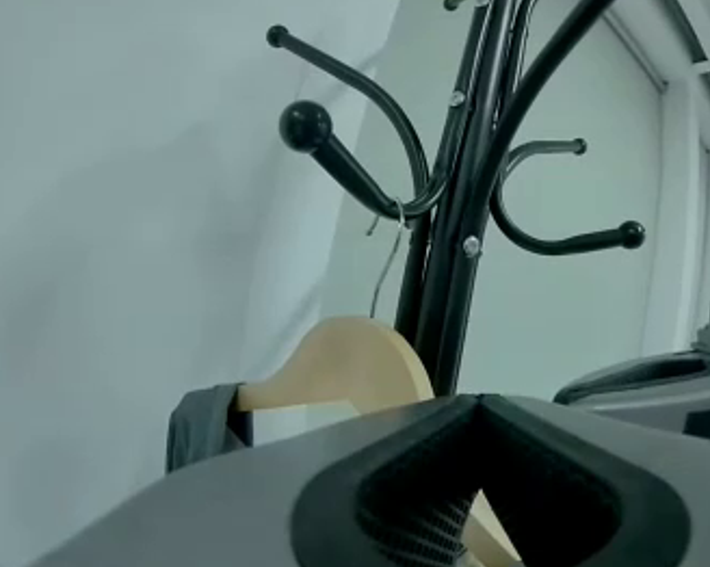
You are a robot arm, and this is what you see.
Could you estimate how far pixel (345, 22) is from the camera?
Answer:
It's roughly 426 mm from the lens.
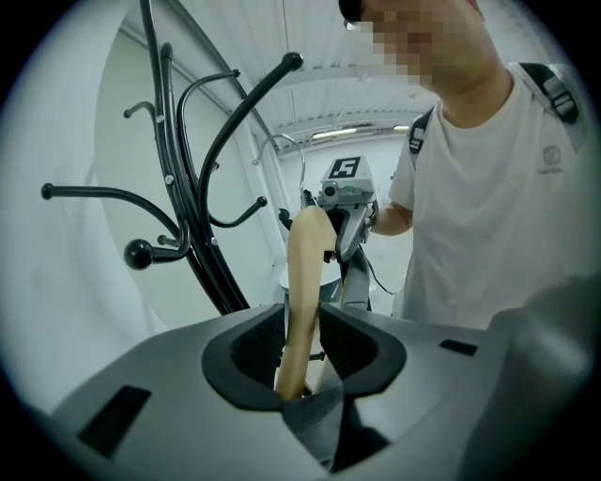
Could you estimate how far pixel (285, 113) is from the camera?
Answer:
It's roughly 2306 mm from the lens.
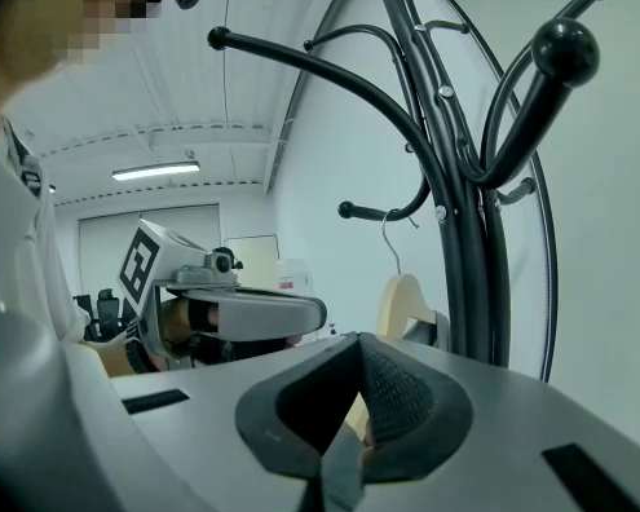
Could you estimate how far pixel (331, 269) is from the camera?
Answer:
It's roughly 1308 mm from the lens.
